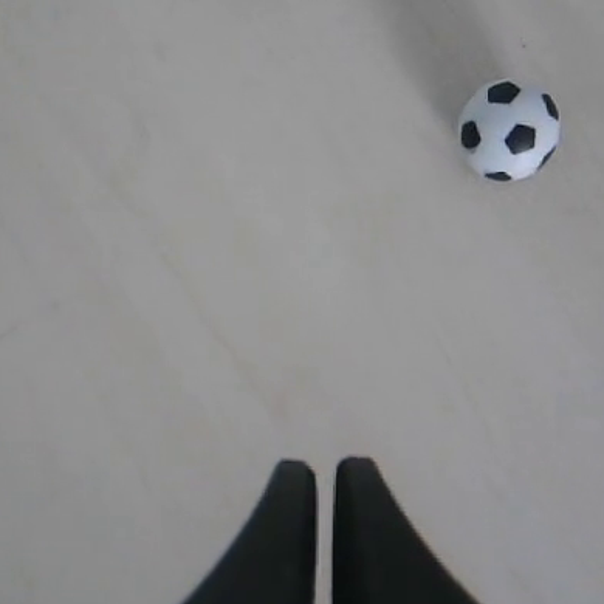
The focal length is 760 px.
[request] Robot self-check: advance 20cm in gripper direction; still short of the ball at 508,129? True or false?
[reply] False
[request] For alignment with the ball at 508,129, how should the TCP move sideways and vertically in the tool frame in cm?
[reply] 6.3cm right, then 3.9cm up
